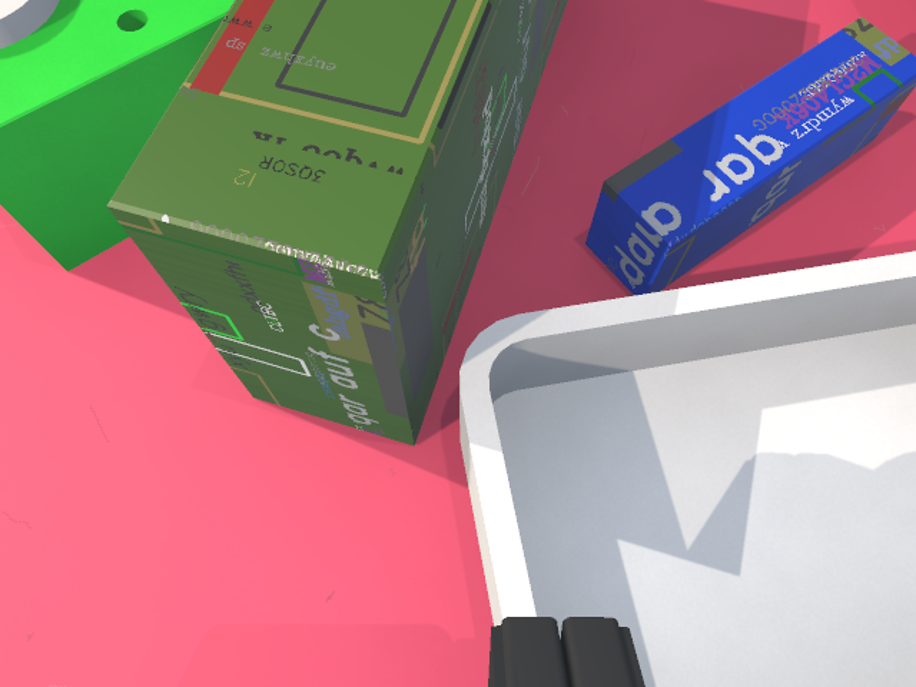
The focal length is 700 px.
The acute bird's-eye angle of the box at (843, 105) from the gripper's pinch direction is 37°.
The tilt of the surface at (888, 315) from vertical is 0°.
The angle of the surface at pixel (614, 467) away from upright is 90°.
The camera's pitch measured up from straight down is 25°.
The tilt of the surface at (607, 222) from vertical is 0°.
